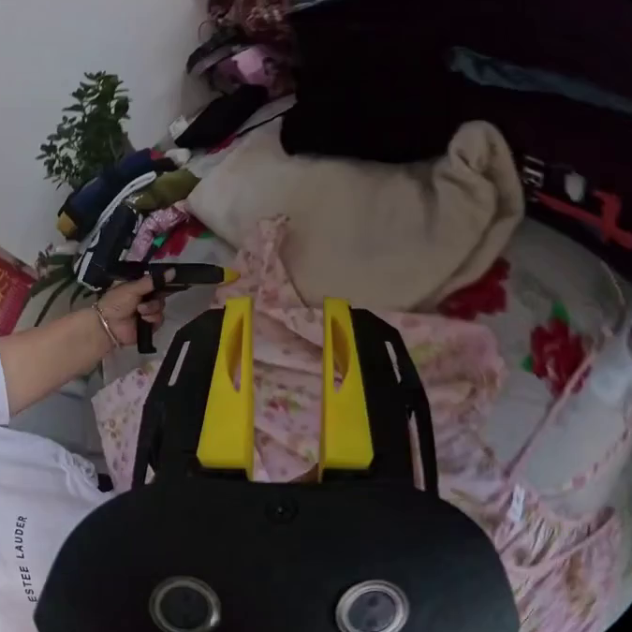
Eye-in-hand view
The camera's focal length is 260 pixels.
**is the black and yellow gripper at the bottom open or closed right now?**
it's open

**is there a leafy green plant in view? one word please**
yes

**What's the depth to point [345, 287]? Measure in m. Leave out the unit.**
0.322

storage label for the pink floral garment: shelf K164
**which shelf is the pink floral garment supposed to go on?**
the pink floral garment should go on shelf K164.

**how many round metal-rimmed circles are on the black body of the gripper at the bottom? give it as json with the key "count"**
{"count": 2}

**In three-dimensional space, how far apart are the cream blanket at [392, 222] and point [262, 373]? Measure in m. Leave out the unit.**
0.262

